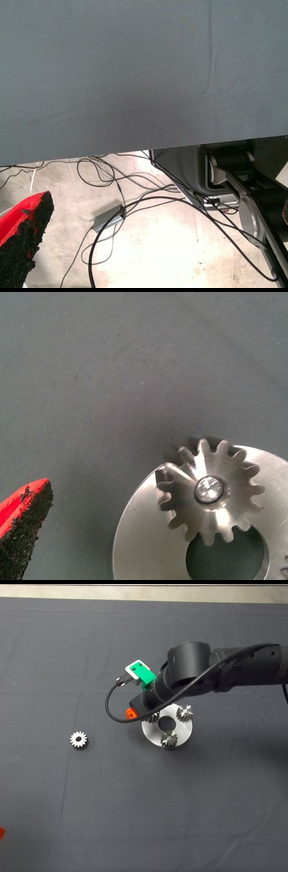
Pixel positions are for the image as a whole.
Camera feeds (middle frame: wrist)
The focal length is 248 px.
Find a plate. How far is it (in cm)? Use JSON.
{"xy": [142, 542], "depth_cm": 13.9}
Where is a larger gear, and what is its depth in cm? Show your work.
Position in the image: (209, 490)
Edge pixels: (170, 527), (245, 462)
Size in the image = √((245 − 170)² + (527 − 462)²) = 99 px
True size ≈ 4.5 cm
Depth = focal length × true size / size in the image = 248 × 4.5 / 99 = 11.3 cm
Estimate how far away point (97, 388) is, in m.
0.144
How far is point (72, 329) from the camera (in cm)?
14.3
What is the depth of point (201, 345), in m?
0.146
